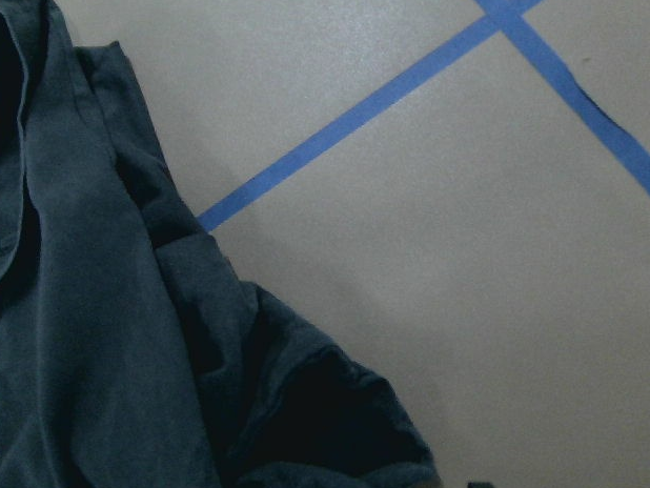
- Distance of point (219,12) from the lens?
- About 9.8 in.
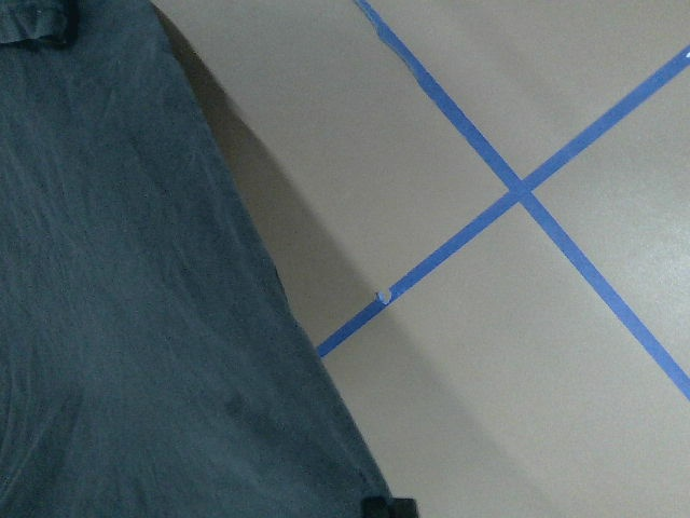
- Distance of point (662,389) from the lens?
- About 14.2 in.
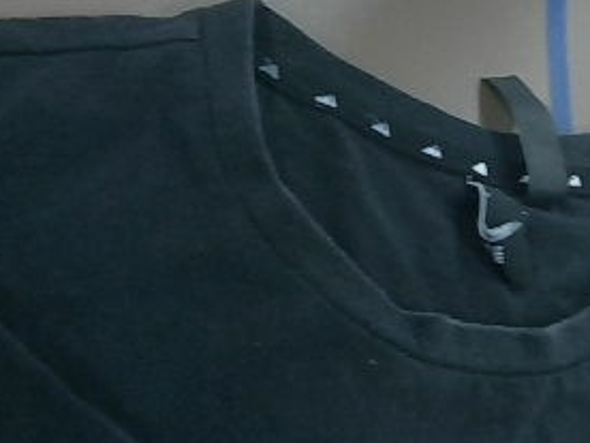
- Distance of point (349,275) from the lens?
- About 12.1 in.
